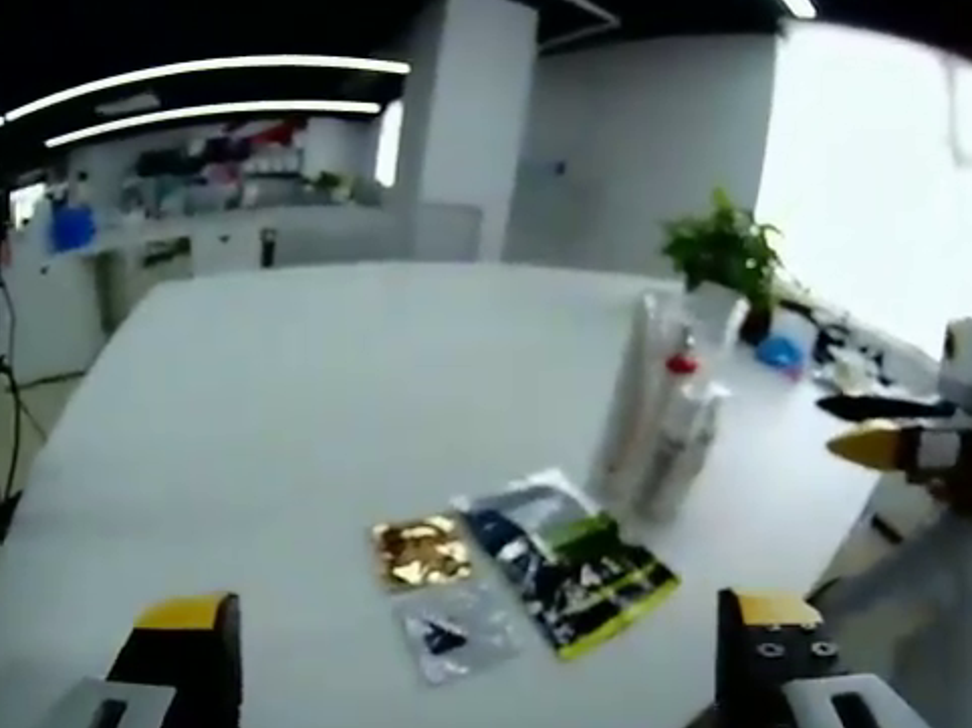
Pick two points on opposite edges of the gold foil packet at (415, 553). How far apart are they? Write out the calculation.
Real size: about 6.3 cm
Opposite edges: (380, 559), (466, 545)
Apparent size = sqrt((466 - 380)^2 + (559 - 545)^2) = 87 px
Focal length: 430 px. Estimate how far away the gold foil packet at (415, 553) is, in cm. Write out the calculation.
Distance = focal length * real size / apparent size = 430 * 6.3 / 87 = 31.1 cm
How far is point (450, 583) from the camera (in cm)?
27.2
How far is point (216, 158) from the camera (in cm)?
348.7
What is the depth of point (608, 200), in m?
2.656
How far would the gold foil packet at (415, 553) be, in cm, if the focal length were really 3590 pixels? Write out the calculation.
Distance = focal length * real size / apparent size = 3590 * 6.3 / 87 = 260.0 cm
